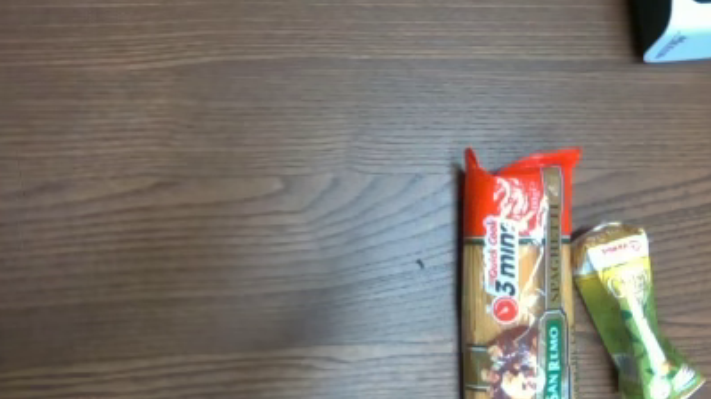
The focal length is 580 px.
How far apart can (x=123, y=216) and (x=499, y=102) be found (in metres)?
0.290

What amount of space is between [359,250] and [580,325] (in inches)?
7.19

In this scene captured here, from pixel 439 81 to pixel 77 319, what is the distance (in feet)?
1.017

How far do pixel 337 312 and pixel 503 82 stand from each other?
22.0 cm

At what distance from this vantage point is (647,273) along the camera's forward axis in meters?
0.398

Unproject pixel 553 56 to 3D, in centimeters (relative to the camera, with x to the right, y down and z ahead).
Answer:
(16.0, -11.6, 46.0)

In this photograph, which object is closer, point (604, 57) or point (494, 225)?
point (494, 225)

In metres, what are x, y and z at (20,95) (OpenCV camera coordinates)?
(-0.229, -0.071, 0.428)

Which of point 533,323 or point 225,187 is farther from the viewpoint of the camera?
point 225,187

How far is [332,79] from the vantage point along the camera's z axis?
1.459 ft

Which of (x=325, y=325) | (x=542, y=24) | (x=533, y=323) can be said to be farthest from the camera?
(x=542, y=24)

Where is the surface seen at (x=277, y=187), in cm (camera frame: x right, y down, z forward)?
(-5.6, -0.8, 43.1)

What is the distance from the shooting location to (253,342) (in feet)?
1.363

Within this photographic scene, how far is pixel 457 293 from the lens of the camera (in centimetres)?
42.9

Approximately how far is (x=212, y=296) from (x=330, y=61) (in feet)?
0.633

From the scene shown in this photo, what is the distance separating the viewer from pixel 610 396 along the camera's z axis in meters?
0.427

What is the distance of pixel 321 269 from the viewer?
1.395 feet

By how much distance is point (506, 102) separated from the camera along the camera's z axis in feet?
1.483

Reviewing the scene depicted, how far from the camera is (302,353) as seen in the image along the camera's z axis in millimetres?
416

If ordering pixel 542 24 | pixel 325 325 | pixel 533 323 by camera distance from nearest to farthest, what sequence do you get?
pixel 533 323 < pixel 325 325 < pixel 542 24

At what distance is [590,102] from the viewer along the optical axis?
45.7 cm

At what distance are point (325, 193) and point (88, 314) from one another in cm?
18.2

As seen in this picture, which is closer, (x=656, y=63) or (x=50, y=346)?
(x=50, y=346)
